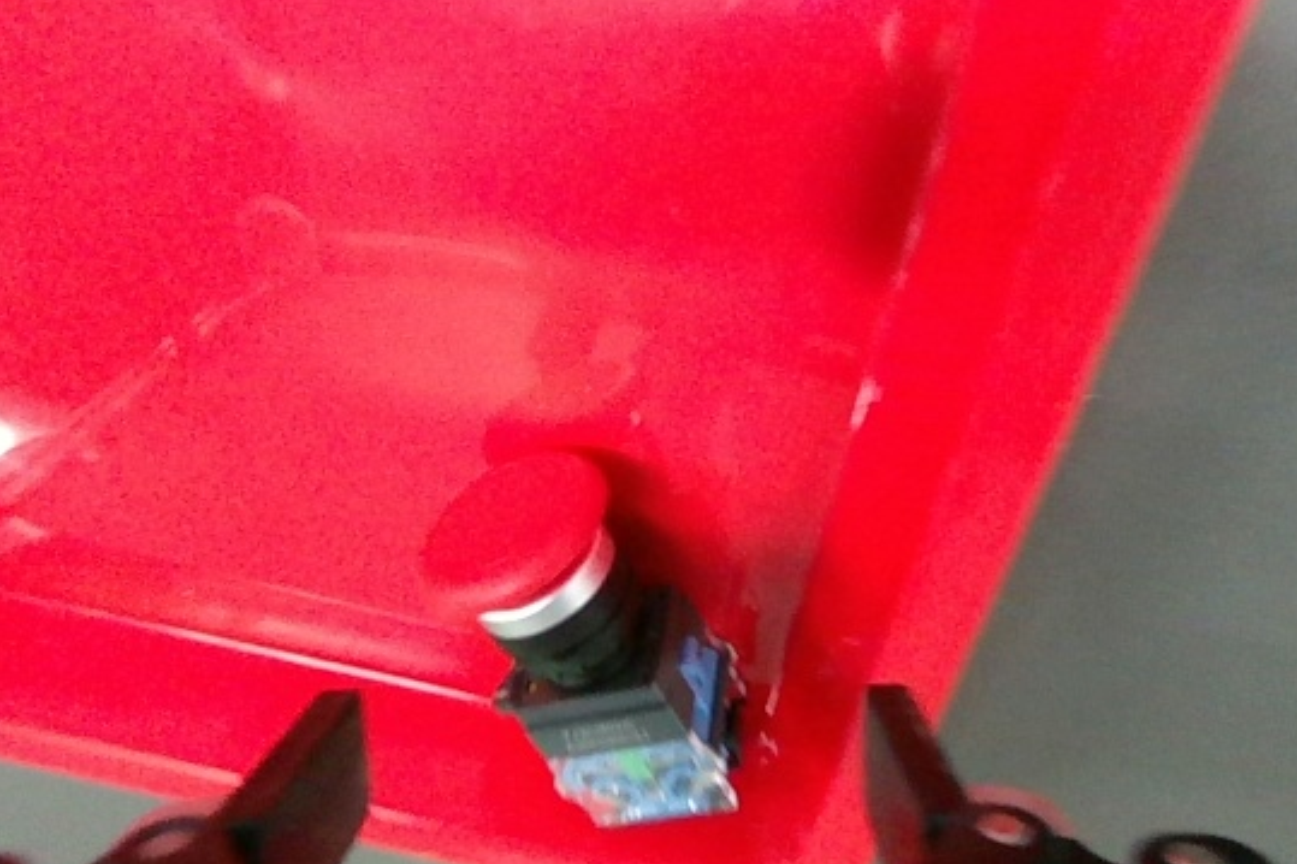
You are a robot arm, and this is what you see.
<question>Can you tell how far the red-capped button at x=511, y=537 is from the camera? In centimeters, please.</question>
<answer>16.7 centimeters</answer>
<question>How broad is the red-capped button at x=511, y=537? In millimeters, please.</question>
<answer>35 millimeters</answer>
